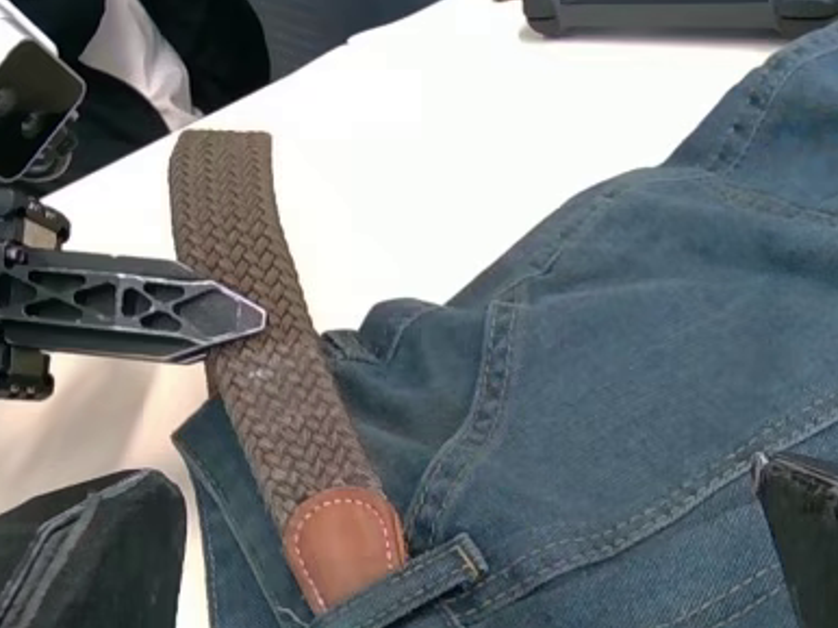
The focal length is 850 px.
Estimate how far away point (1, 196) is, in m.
0.241
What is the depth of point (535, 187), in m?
0.376
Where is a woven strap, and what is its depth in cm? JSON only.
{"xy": [318, 479], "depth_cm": 24.4}
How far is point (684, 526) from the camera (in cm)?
22.2
